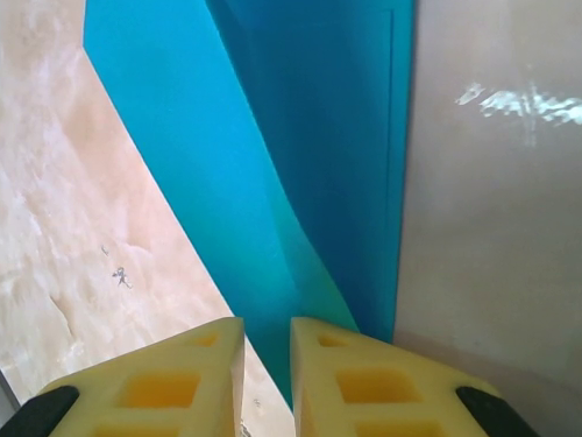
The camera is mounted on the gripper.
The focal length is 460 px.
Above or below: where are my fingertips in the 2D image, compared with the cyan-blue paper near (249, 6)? Below
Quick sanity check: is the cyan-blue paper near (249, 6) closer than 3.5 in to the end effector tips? Yes
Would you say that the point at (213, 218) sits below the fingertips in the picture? No
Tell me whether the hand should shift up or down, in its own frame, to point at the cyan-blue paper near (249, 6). Up
